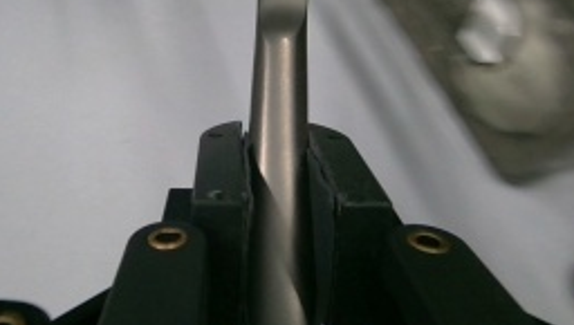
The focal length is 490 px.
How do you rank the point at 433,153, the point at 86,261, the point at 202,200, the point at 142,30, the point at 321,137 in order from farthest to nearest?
the point at 142,30
the point at 433,153
the point at 86,261
the point at 321,137
the point at 202,200

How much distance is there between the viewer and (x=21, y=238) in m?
0.180

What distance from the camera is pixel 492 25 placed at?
0.170 m

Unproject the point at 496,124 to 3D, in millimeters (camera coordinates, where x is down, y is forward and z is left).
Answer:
(-14, 186, -74)

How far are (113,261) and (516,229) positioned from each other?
149mm

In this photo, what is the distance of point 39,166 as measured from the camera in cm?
19.3

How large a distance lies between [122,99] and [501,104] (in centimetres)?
15.0

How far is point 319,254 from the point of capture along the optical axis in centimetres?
8.5

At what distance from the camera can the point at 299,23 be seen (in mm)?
121

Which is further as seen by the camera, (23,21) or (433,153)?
(23,21)

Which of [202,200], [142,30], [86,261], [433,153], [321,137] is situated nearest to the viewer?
[202,200]

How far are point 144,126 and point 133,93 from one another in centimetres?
1.9

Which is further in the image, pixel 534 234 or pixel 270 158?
pixel 534 234

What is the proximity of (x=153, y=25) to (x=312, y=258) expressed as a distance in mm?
177

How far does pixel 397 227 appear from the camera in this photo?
0.076 m

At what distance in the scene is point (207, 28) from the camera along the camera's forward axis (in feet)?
0.749

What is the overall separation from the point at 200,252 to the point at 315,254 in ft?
0.088

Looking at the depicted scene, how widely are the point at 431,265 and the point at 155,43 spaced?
0.618ft

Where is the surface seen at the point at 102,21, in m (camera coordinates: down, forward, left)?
(-0.070, 0.228, 0.092)

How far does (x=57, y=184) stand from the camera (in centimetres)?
19.0

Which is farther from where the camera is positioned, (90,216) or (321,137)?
(90,216)

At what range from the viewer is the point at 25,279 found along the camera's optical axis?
0.173 metres

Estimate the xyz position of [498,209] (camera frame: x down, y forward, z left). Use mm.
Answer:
(17, 195, -78)
